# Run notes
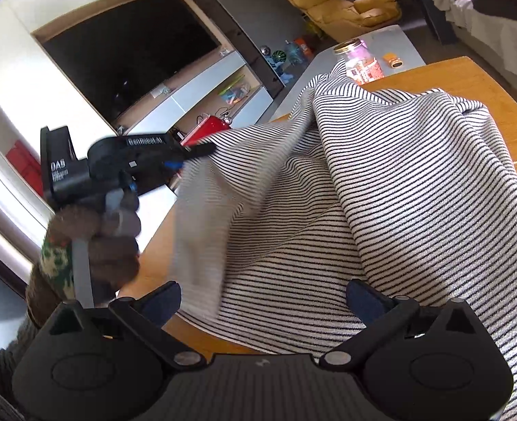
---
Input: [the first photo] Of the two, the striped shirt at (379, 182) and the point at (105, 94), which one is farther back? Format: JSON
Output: {"estimate": "point at (105, 94)"}
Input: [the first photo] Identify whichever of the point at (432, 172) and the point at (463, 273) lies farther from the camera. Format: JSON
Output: {"estimate": "point at (432, 172)"}
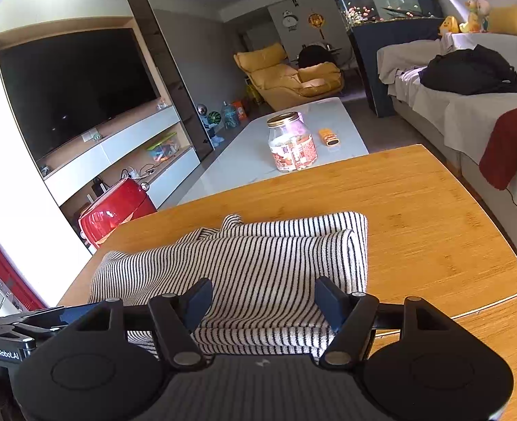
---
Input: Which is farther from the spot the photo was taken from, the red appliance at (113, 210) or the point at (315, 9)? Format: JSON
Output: {"estimate": "point at (315, 9)"}
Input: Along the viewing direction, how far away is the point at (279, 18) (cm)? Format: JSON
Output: {"estimate_cm": 455.0}
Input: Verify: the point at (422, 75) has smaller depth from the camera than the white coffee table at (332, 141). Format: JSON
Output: {"estimate": false}
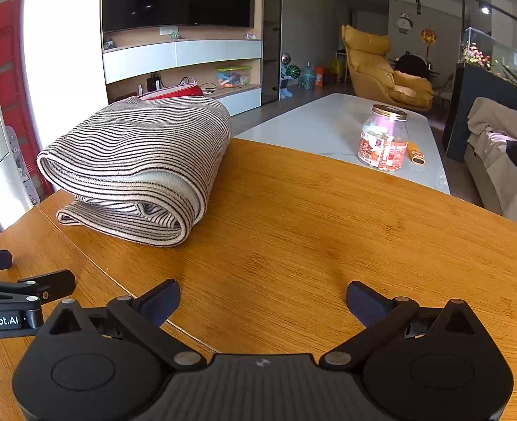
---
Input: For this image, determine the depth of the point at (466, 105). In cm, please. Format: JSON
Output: {"estimate_cm": 141.9}
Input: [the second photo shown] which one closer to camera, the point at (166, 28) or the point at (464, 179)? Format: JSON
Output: {"estimate": "point at (464, 179)"}
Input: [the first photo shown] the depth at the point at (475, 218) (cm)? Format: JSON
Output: {"estimate_cm": 10.4}
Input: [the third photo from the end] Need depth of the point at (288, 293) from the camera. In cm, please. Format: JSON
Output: {"estimate_cm": 15.4}
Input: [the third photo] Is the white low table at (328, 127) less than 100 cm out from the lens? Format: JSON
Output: {"estimate": true}
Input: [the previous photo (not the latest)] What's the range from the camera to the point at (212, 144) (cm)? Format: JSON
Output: {"estimate_cm": 315.8}
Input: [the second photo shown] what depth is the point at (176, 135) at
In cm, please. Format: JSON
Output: {"estimate_cm": 261.9}
